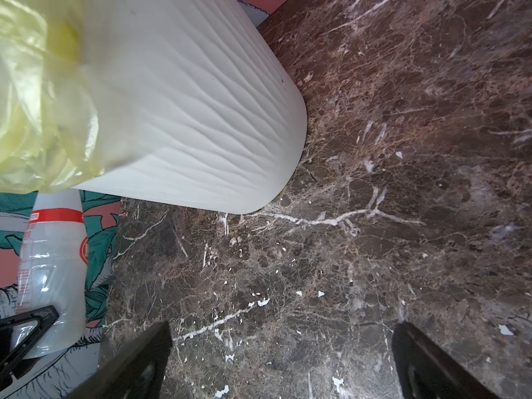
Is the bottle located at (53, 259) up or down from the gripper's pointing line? Down.
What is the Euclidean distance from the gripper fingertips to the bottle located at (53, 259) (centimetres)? 29.3 centimetres.
